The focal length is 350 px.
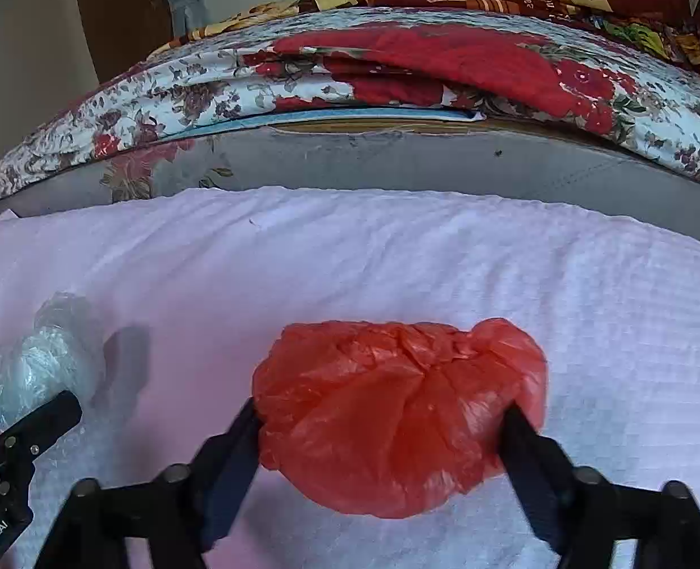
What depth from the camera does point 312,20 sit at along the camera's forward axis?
0.510 m

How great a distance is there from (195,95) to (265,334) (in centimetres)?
26.0

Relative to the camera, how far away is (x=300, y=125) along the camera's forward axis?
26.8cm

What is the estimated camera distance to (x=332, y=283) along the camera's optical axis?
18.3cm

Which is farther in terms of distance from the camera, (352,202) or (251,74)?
(251,74)

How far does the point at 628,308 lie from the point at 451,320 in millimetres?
102

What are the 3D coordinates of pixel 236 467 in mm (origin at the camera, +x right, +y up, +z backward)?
(-31, -47, -80)

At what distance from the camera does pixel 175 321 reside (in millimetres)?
182

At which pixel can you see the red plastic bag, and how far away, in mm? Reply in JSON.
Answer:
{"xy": [399, 405], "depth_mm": 89}

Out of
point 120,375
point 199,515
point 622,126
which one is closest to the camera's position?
point 199,515

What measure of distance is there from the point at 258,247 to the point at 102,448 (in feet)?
0.496

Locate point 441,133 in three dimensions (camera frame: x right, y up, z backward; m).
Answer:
(0.067, 0.117, -0.242)

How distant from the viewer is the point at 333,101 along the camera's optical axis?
0.844 feet

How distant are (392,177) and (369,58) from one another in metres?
0.100

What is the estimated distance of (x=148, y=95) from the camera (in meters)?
0.291

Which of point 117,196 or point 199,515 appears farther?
point 117,196

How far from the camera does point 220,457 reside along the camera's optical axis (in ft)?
0.251

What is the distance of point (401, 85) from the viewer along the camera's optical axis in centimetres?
23.8
